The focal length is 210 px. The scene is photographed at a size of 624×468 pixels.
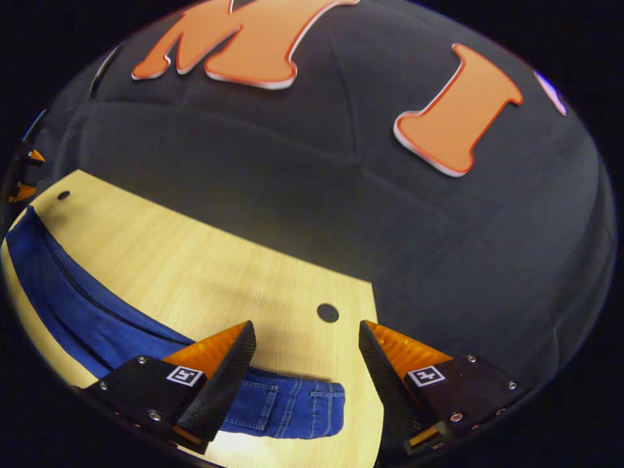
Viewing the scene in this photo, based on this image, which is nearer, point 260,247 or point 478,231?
point 478,231

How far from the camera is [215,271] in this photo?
42.6 centimetres

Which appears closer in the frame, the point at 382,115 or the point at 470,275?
the point at 382,115

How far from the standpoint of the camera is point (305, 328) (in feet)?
1.314

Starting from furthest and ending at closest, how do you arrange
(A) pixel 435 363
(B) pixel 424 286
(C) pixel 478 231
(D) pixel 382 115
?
(B) pixel 424 286 > (C) pixel 478 231 > (D) pixel 382 115 > (A) pixel 435 363

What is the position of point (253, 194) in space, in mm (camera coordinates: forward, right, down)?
(411, -120, -94)

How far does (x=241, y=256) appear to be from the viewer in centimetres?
49.5

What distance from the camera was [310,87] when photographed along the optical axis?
231 millimetres

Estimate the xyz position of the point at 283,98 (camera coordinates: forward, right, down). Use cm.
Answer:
(25.3, -4.1, -23.5)

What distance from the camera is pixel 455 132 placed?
0.225 meters

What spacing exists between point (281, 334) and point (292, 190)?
0.321 meters

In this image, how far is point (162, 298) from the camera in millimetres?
309

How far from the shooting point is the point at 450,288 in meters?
0.439

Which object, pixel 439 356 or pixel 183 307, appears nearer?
pixel 439 356

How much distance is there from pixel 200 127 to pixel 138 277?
0.367m

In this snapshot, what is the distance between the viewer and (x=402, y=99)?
215mm

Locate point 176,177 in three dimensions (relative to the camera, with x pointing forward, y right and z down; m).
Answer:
(0.422, -0.334, -0.162)

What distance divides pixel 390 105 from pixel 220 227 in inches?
19.76

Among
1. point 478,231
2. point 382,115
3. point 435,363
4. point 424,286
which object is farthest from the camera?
point 424,286

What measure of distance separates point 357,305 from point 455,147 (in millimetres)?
472

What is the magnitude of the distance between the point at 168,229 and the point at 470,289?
80.5cm

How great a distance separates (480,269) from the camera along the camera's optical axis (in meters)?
0.384

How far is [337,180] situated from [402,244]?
0.211m
